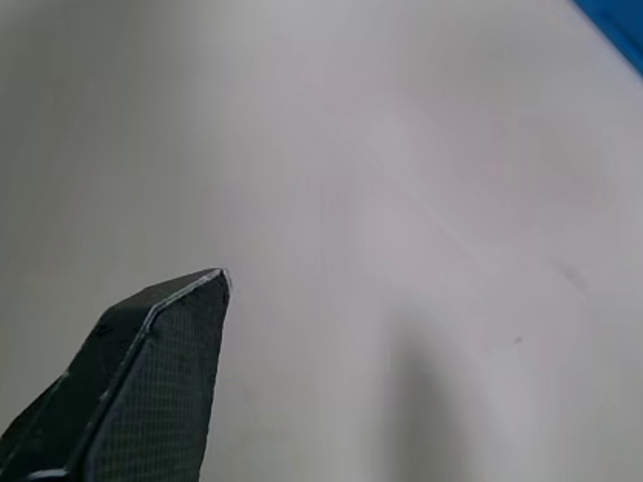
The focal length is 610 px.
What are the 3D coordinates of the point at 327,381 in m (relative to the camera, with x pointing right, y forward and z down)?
(0.002, 0.172, 0.040)

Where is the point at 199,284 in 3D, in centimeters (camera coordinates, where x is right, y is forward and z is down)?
(-1.8, 9.2, 0.6)

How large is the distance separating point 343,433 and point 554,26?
22.6 centimetres

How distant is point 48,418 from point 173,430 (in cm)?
1.7

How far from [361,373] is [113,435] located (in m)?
0.117

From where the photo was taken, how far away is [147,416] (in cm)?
7.0

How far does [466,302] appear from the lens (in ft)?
0.616

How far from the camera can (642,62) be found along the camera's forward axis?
0.834ft

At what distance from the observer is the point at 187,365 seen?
0.271 ft

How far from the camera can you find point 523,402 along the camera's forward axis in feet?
0.541

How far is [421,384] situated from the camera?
0.171 meters

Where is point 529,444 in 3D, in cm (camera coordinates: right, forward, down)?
(5.6, 15.7, 5.5)

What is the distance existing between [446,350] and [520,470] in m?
0.040

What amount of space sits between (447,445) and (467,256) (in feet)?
0.215

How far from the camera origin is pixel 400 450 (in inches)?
6.25

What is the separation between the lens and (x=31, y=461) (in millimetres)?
58

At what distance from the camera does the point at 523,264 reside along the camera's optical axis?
7.73 inches
